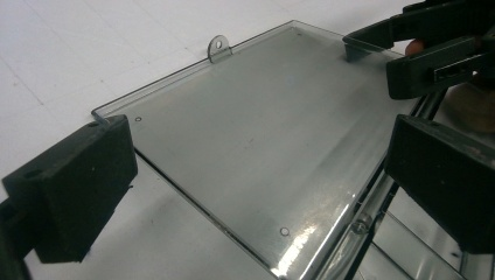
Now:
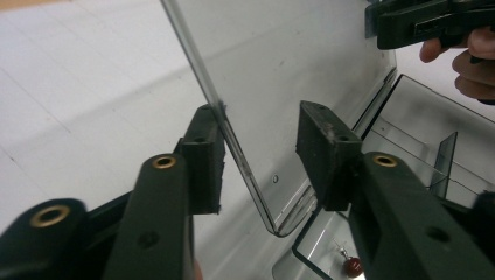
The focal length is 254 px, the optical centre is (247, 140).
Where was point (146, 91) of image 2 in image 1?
[145, 62]
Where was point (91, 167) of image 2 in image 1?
hidden
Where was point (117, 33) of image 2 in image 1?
out of view
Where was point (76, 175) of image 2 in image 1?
hidden
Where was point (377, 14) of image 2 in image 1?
moved
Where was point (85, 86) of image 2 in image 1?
[69, 48]
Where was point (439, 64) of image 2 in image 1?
hidden
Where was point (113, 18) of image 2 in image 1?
out of view
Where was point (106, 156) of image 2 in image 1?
hidden
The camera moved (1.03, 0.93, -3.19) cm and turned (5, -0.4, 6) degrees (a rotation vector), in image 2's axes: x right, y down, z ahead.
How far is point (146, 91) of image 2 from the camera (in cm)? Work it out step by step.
Match in image 1: (145, 62)
Lens distortion: small
Without the rotation = (145, 62) rotated by (-5, 0.4, -6) degrees = (143, 96)
Parallax in y = 96 − 91 = 5 px, too small to triangulate
Depth by eye ≈ 19.5 cm
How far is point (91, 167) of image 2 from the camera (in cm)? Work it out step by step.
Match in image 1: hidden, so can't triangulate
Depth by eye ≈ 14.7 cm
